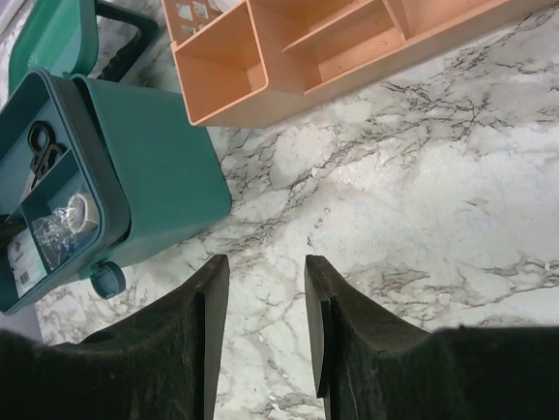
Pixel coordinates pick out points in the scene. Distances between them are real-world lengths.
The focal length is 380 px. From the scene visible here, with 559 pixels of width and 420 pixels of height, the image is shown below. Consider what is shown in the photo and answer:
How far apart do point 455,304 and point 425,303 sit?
23 mm

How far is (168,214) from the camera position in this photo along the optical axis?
33.6 cm

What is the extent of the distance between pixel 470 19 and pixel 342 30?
8.2cm

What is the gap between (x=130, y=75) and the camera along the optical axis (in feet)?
1.597

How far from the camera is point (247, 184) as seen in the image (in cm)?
39.4

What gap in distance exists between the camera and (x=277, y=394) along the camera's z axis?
1.345ft

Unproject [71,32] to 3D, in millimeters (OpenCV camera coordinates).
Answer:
(-232, -197, 423)

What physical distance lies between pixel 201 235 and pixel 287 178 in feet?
0.469

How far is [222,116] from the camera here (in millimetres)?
299

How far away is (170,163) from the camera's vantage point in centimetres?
35.5

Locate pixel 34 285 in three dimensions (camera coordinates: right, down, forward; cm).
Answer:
(-24.0, 7.4, 37.2)

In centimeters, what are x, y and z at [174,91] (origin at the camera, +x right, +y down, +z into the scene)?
(-12.1, -13.7, 44.1)

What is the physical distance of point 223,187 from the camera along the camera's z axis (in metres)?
0.401

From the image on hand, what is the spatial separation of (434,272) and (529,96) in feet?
0.454

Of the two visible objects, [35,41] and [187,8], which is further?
[35,41]

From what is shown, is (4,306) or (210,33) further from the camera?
(4,306)

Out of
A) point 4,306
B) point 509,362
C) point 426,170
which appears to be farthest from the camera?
point 4,306

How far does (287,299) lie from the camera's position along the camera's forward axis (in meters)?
0.383

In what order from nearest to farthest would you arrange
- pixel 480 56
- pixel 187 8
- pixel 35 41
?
pixel 480 56, pixel 187 8, pixel 35 41

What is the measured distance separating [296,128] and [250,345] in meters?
0.242

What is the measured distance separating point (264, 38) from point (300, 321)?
0.258 metres

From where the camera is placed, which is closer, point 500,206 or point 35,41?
point 500,206

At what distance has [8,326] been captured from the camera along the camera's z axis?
77.0 centimetres
